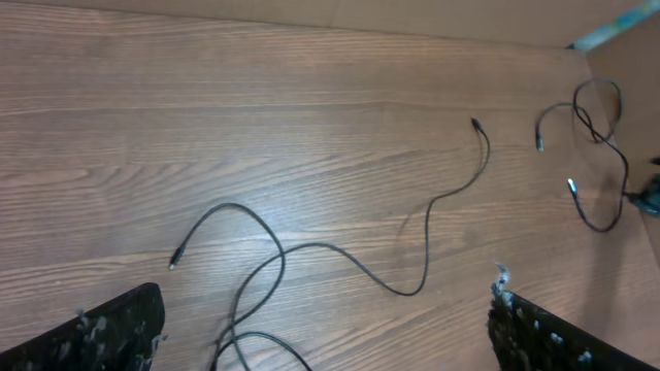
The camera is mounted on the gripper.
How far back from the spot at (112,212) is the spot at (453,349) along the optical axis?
roughly 11.6 cm
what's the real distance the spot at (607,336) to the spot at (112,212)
roughly 94.8 cm
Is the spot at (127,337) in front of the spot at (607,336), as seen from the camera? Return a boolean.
true
